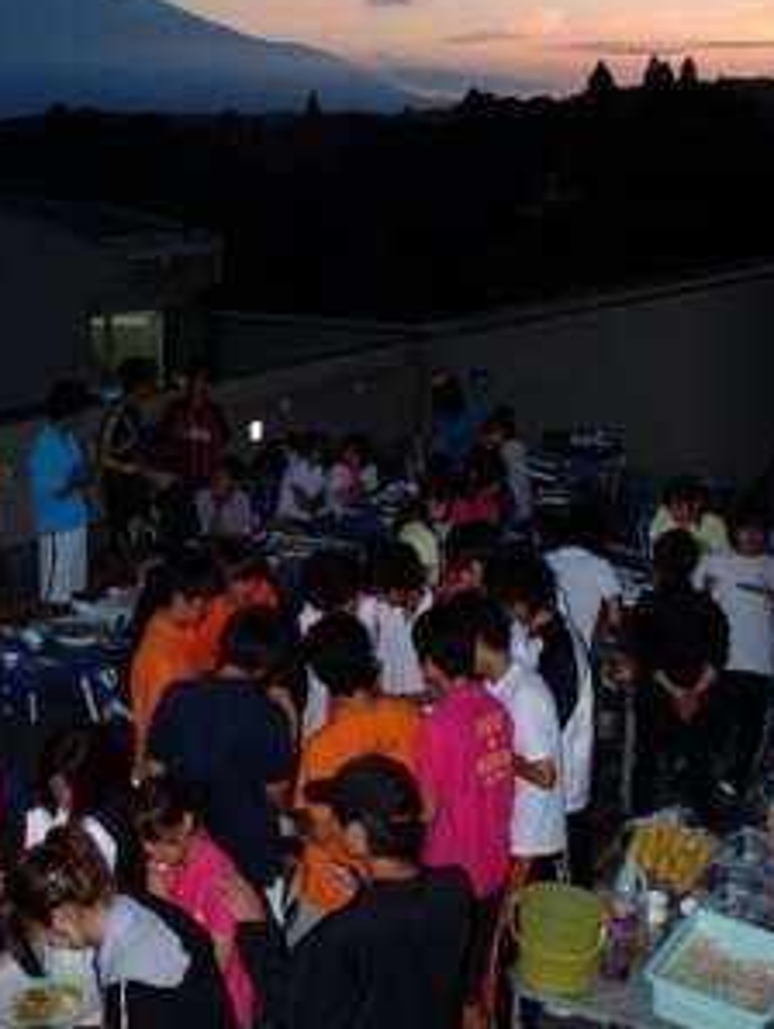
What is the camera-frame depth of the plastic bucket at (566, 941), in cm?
446.9
